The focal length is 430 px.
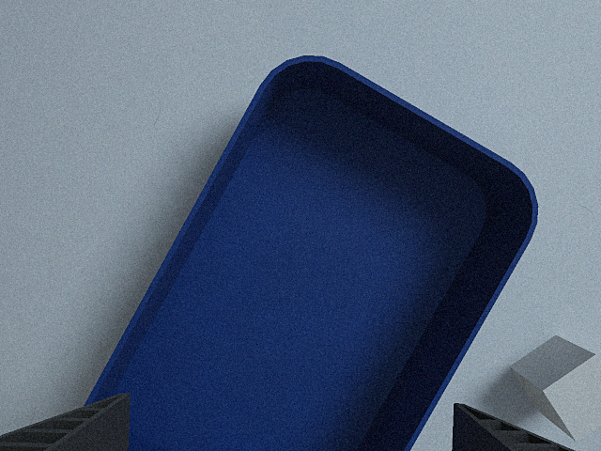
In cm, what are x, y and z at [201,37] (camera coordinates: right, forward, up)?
(-6.9, 30.1, 13.1)

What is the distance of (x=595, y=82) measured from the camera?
312 millimetres

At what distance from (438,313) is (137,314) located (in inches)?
7.91

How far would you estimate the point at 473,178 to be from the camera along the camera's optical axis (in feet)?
1.006

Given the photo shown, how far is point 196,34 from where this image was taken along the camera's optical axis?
0.987 ft

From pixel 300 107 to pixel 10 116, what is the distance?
0.660 feet

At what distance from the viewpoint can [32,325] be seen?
1.006ft

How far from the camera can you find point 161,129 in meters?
0.303

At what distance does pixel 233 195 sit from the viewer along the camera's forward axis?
0.998 feet

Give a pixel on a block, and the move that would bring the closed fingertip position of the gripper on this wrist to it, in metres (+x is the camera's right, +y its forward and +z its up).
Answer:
(563, 385), offset (0.173, 0.146, -0.042)

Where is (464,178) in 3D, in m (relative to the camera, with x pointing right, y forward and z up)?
(0.117, 0.309, 0.034)

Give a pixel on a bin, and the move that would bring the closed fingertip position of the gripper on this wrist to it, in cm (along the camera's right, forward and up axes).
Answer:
[321, 275], offset (1.8, 17.7, 2.5)

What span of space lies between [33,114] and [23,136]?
0.057 ft

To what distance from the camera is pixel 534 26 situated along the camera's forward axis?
1.013 feet

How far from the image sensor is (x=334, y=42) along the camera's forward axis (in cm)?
30.4

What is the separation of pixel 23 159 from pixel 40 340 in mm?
128
